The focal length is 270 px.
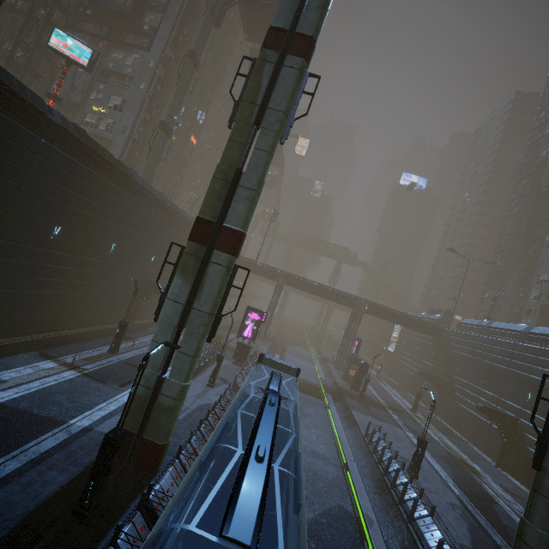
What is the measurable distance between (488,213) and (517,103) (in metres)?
31.7

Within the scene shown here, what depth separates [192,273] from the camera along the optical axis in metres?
11.3

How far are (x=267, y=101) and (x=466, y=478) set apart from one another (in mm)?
28597

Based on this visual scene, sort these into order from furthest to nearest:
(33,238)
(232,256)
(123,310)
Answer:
1. (123,310)
2. (33,238)
3. (232,256)

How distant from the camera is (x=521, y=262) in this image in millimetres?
52656

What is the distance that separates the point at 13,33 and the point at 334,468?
61.5 metres

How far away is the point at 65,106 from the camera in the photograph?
35.7m

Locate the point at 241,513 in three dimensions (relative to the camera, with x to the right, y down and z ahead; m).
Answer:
(-0.50, 3.59, 4.12)

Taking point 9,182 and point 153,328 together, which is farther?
point 153,328

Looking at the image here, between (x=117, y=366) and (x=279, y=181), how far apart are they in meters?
64.2

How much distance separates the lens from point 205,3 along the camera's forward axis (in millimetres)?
41125

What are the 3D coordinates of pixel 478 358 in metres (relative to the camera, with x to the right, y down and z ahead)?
(24.77, 10.27, 33.38)

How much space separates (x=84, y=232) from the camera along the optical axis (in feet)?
66.3

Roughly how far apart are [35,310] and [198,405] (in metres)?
12.8

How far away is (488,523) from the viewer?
15.7 metres

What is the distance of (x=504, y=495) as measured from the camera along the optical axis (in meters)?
20.2

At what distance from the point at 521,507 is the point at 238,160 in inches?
1152

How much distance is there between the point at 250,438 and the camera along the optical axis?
20.2ft

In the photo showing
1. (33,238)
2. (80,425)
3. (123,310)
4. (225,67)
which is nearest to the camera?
(80,425)

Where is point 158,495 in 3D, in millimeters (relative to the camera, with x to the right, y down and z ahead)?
(-3884, 7380, 9172)

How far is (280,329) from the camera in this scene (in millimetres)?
73188

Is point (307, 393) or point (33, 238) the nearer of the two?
point (33, 238)

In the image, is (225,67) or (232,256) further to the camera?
(225,67)
